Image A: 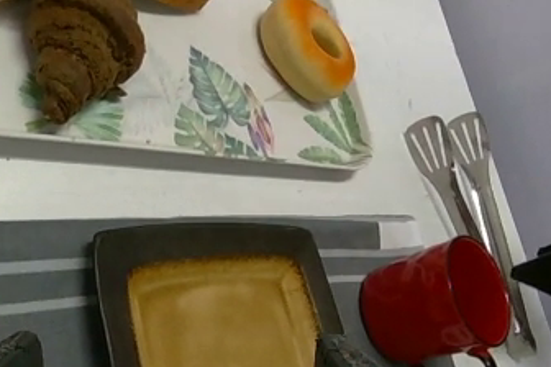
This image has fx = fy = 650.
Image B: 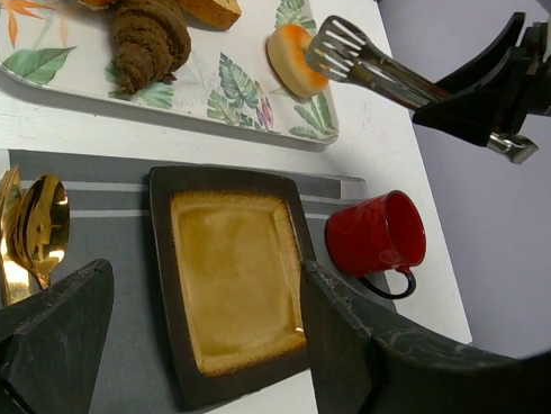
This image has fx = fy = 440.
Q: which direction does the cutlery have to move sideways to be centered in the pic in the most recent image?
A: right
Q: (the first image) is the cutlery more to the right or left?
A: right
